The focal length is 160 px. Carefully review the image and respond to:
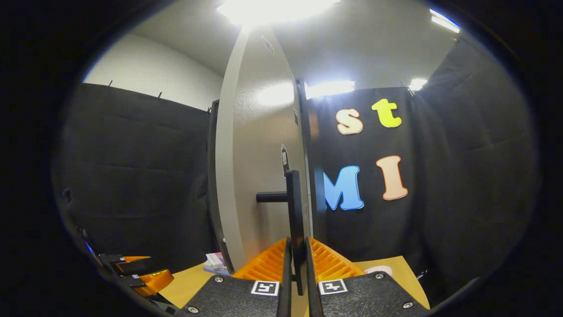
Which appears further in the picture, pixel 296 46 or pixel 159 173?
pixel 296 46

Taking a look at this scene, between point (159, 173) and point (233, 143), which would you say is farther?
point (159, 173)

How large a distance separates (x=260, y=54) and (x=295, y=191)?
0.204m

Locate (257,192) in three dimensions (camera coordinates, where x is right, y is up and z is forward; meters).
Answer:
(-0.022, -0.034, 0.139)

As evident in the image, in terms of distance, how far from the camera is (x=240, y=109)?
12.6cm

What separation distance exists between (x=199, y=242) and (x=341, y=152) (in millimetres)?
1272

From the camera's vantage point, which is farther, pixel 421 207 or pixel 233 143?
pixel 421 207

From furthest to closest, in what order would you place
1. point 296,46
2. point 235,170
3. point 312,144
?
point 296,46
point 312,144
point 235,170

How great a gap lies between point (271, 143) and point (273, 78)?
12.9 cm

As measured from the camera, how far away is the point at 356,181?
2.835 feet

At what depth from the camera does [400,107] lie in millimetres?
854

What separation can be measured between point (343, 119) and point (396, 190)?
25.30 inches

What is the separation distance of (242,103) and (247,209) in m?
0.101

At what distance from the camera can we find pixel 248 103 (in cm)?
14.1

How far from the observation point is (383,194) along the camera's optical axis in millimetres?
772

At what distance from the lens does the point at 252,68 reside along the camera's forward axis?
0.492 ft

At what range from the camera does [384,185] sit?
30.86 inches

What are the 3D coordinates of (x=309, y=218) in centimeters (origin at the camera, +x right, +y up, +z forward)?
(8.1, -19.7, 42.6)

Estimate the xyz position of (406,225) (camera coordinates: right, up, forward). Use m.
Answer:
(0.745, -0.454, 0.646)

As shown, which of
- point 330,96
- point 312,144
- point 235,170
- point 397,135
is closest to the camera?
point 235,170

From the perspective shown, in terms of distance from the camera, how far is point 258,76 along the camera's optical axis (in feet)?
0.546

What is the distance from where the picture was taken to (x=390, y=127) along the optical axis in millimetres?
859

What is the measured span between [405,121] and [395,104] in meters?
0.173
